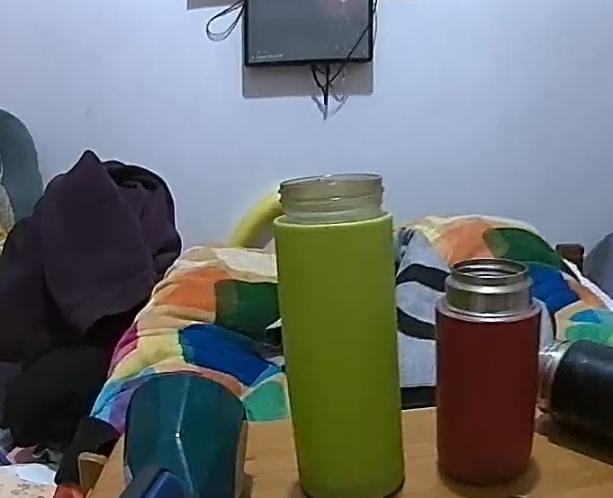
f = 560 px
Q1. camera to pixel (79,163) longer than camera to pixel (166,463)? Return a boolean.
A1. true

Q2. Check whether pixel (334,281) lies at a greater depth than pixel (544,151). Return a boolean.
A2. false

Q3. Depth to pixel (178,124), please.
A3. 179.6 cm

Q4. depth of pixel (472,455)
A4. 29.3 cm

Q5. What depth does the camera see pixel (329,224) at?
A5. 26.4 cm

Q6. Estimate, in the real 3D scene, the distance from pixel (472,455) to pixel (79,163).
A6. 96.0 cm

